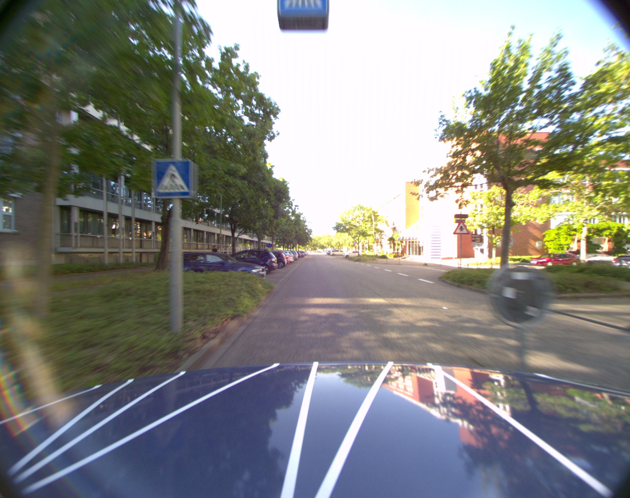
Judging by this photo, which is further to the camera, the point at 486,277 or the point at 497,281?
the point at 486,277

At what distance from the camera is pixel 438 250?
3194 centimetres

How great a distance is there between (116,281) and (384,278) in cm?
1329

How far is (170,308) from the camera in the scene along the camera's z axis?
4.73 meters

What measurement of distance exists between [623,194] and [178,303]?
2059cm

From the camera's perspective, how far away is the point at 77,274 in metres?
11.5

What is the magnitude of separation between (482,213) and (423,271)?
16151 millimetres

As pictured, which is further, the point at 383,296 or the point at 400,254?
the point at 400,254

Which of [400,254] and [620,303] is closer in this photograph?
[620,303]

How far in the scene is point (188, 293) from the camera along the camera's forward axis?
549cm

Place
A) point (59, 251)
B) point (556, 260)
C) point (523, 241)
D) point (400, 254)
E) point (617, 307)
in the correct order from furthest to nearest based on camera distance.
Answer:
point (400, 254) > point (523, 241) > point (556, 260) > point (59, 251) > point (617, 307)

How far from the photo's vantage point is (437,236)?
31909 millimetres

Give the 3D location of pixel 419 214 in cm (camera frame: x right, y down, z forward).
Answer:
(2045, -724, 4382)

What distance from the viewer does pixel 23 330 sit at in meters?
3.12

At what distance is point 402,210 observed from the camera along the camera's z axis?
4558 centimetres

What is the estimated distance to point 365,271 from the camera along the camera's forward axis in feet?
56.3

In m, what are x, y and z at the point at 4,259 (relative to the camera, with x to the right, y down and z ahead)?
(-17.80, 0.45, 12.61)

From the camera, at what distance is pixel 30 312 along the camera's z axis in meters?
3.93

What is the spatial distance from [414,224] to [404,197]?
5.75 metres

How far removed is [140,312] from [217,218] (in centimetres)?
1905

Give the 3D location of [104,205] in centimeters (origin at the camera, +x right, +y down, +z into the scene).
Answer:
(-1260, -275, 1319)

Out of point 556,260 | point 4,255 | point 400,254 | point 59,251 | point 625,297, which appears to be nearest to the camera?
point 625,297

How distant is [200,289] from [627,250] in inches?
2294
